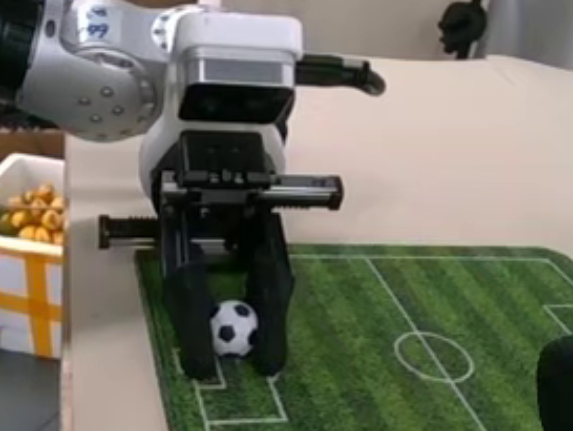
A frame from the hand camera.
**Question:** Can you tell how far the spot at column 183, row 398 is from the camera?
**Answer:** 0.296 metres from the camera.

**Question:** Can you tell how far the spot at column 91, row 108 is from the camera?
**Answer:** 0.399 metres from the camera.

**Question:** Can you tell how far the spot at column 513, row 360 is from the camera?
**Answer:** 0.353 metres from the camera.

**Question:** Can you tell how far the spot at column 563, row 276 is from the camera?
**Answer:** 0.432 metres from the camera.

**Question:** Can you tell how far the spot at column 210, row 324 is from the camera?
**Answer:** 0.315 metres from the camera.

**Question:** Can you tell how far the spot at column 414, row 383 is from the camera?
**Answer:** 0.326 metres from the camera.

